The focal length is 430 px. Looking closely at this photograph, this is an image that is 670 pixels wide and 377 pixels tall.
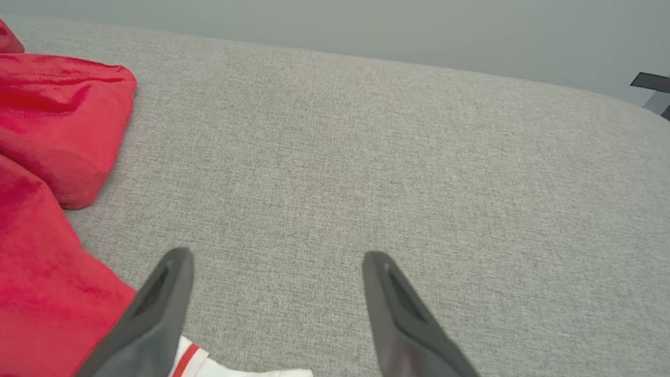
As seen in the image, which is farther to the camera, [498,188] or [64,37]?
[64,37]

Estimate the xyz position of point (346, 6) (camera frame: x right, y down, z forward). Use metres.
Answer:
(0.012, -0.229, 0.563)

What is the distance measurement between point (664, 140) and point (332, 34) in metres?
0.373

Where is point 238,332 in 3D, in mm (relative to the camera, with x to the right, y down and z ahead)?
(-43, 65, 184)

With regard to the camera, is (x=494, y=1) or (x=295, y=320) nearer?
(x=295, y=320)

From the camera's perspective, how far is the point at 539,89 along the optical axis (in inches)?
16.25

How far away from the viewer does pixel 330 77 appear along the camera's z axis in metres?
0.356

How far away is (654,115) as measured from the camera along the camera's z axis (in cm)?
42.6

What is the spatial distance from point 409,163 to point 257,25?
15.33 inches

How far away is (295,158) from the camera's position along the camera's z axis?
270mm

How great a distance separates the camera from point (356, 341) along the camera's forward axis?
0.635ft

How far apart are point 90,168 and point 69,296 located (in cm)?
7.6

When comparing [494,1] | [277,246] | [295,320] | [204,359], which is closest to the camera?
[204,359]

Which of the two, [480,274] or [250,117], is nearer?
[480,274]

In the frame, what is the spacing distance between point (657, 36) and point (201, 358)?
651 millimetres

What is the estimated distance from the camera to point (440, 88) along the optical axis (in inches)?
14.70

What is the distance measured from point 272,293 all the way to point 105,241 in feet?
0.295

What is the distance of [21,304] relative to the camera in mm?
159

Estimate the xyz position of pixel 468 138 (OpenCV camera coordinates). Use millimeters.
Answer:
(92, -34, 323)

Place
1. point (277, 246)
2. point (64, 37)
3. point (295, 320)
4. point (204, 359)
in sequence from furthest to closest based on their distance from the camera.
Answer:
point (64, 37) > point (277, 246) > point (295, 320) > point (204, 359)

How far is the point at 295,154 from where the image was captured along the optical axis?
272 millimetres

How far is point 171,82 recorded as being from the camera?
0.308 metres

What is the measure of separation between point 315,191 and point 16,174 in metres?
0.157
